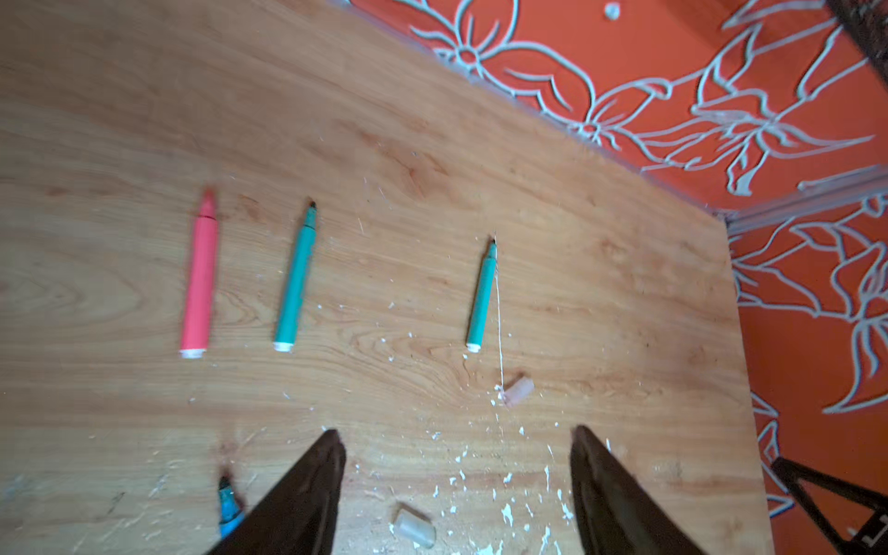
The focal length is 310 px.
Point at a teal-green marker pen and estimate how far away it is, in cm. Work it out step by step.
Pixel: (285, 338)
Endpoints: (282, 351), (314, 202)
Span in pixels = √((314 - 282)² + (351 - 202)²) = 152 px
Real span ≈ 12.3 cm
Depth = focal length × real span / span in pixels = 310 × 12.3 / 152 = 25.1 cm
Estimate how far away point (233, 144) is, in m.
0.27
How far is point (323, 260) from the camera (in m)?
0.29
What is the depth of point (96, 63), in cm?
24.2
